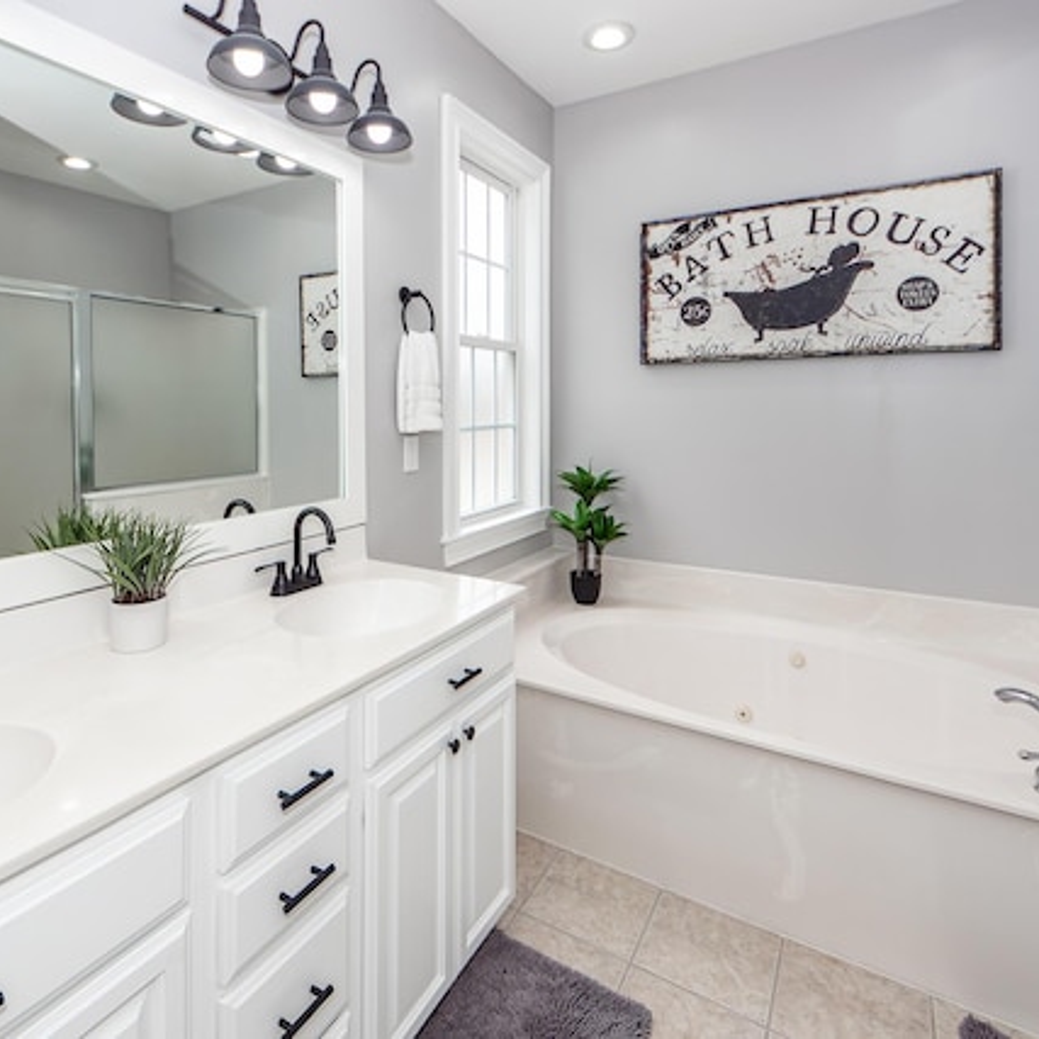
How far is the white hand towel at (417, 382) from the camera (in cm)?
211.3
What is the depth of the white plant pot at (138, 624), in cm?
128.4
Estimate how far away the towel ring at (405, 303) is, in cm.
213.9
